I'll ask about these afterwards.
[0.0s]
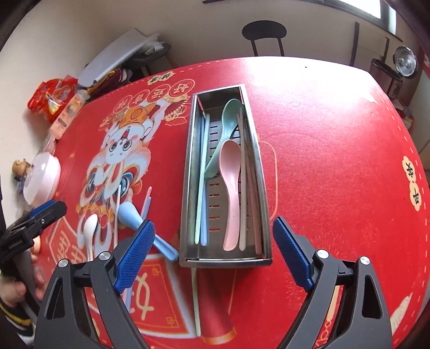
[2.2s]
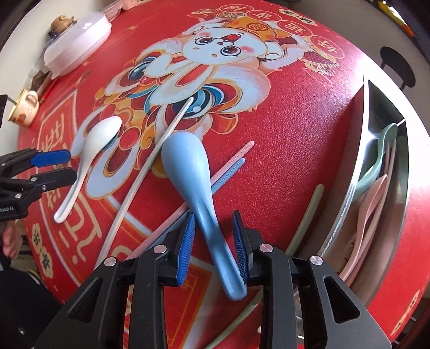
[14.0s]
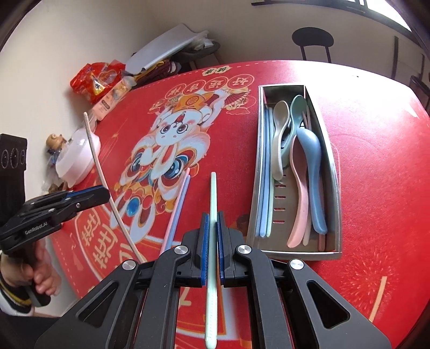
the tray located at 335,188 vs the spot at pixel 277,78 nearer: the tray located at 335,188
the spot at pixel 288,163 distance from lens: 218 millimeters
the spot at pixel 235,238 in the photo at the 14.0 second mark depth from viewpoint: 90 millimeters
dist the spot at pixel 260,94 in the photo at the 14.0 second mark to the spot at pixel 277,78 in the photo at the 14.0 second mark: 146 millimeters
